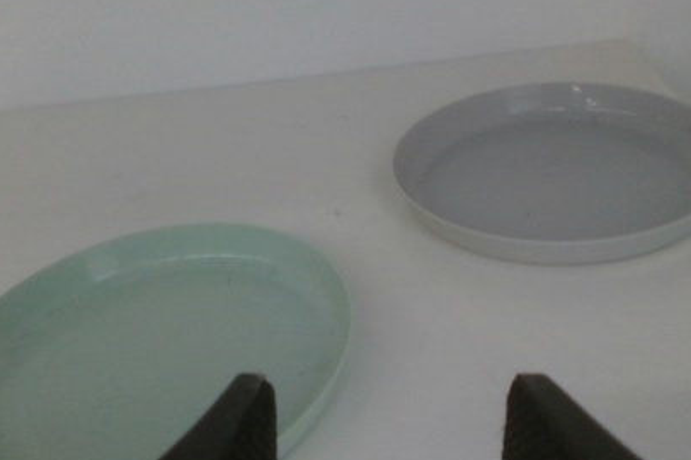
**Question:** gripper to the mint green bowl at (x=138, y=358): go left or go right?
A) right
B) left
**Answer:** B

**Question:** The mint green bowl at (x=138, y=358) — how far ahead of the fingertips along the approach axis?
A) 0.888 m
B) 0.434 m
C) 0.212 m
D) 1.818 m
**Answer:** C

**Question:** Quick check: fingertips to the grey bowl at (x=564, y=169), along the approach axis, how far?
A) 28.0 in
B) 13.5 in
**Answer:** B

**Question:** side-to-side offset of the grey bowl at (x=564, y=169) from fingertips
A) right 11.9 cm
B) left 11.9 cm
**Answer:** A

